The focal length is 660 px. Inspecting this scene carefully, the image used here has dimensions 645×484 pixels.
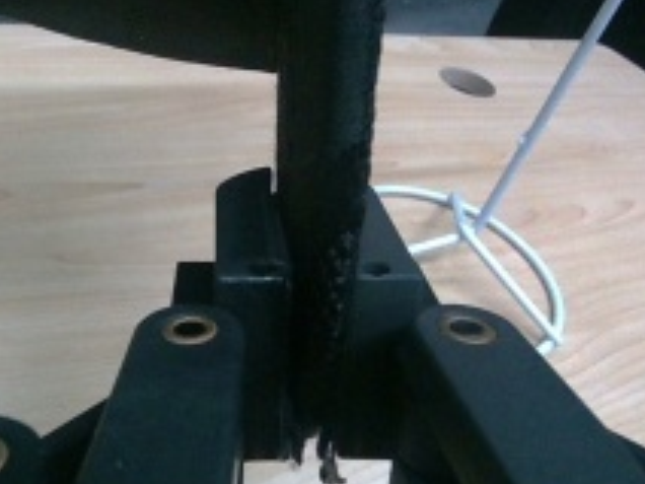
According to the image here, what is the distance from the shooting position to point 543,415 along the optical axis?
6.5 centimetres

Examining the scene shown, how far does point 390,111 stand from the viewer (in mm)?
508

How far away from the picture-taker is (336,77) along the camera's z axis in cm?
6.9

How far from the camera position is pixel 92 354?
0.887ft

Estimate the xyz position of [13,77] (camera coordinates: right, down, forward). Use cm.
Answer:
(-20.0, -10.6, 39.9)

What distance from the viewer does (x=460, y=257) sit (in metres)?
0.395

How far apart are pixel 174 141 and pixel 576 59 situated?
22.4 centimetres

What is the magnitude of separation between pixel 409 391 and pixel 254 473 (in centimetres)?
19.3

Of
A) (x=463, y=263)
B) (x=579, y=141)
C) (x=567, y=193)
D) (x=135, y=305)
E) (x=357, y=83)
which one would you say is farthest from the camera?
(x=579, y=141)

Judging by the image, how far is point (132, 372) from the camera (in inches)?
2.59

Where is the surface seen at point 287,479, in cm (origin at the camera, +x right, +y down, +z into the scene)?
(-1.5, 9.1, 25.9)

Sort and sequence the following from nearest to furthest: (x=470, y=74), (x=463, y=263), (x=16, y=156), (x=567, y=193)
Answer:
(x=16, y=156)
(x=463, y=263)
(x=567, y=193)
(x=470, y=74)

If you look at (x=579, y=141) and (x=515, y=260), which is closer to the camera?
(x=515, y=260)

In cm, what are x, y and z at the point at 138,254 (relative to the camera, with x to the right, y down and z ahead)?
(-9.2, 0.6, 32.0)

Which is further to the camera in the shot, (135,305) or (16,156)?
(16,156)

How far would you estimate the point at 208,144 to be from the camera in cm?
40.5

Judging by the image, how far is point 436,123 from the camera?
513mm

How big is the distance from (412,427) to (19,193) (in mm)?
298

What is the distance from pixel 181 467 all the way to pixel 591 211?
1.521 ft

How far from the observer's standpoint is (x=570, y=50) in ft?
2.368

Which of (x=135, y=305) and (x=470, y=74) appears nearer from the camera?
(x=135, y=305)

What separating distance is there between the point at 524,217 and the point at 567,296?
68 millimetres

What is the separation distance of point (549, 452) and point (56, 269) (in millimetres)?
277
